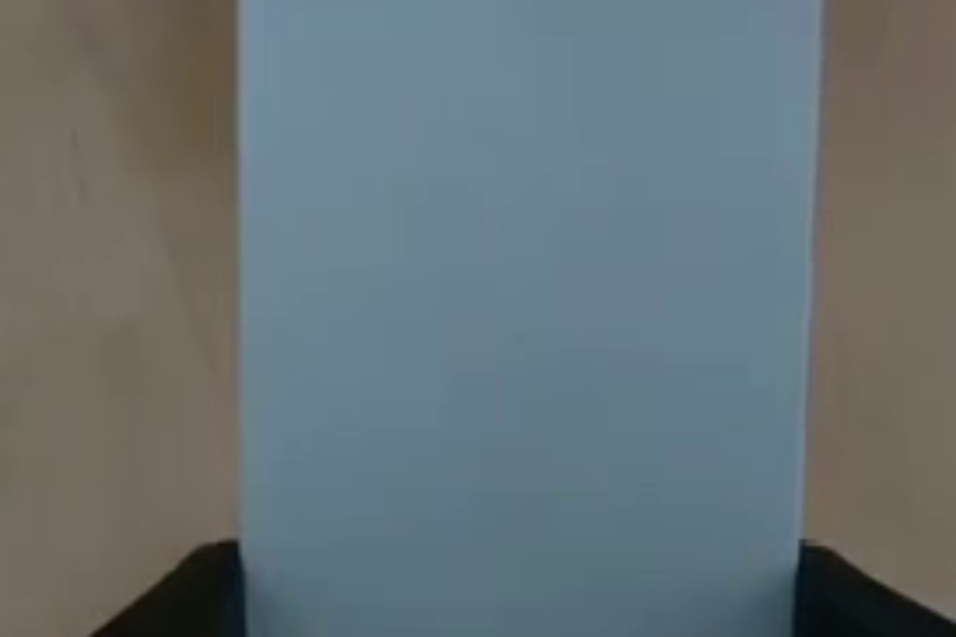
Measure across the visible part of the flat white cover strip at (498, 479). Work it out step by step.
Actual size ≈ 4.8 cm
Edge pixels: (243, 479), (800, 479)
Size in the image = 800 - 243 = 557 px
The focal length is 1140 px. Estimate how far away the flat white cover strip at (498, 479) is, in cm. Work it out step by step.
Depth = focal length · actual size / size in the image = 1140 · 4.8 / 557 = 9.8 cm
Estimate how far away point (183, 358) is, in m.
0.175
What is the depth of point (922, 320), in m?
0.168
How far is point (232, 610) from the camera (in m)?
0.089
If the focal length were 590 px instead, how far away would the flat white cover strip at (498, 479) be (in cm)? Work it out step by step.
Depth = focal length · actual size / size in the image = 590 · 4.8 / 557 = 5.1 cm
